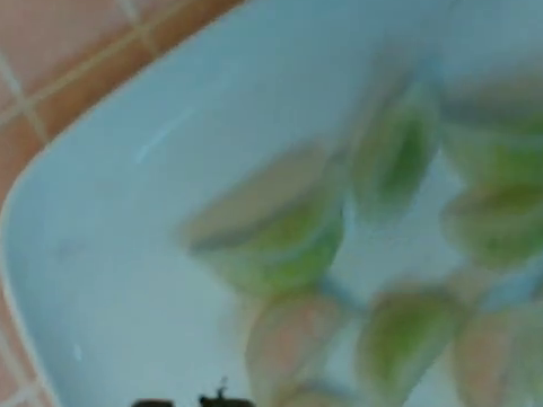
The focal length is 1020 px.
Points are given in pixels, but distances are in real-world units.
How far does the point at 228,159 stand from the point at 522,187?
0.104 metres

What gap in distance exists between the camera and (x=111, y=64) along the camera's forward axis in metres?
0.346

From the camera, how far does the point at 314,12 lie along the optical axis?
35.3 cm

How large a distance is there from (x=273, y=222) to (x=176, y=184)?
0.035 m

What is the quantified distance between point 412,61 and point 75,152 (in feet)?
0.411

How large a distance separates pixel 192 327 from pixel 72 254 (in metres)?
0.047

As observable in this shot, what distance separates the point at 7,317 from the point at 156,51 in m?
0.104

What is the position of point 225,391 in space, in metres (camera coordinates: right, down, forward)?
(-0.015, 0.063, 0.339)

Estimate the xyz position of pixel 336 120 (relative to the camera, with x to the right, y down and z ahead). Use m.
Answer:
(0.022, -0.029, 0.356)

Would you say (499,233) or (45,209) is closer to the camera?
(45,209)

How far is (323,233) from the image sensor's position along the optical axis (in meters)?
0.331

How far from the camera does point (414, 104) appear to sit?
35.6 cm

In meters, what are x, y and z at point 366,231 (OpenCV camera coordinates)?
(0.033, 0.010, 0.357)

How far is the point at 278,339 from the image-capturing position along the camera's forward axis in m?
0.335

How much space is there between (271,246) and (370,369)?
0.184 ft

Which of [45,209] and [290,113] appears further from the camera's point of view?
[290,113]

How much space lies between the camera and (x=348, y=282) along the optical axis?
1.163 ft

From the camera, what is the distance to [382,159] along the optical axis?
1.144ft

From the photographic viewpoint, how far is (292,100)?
354mm

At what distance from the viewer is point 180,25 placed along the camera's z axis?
353 millimetres
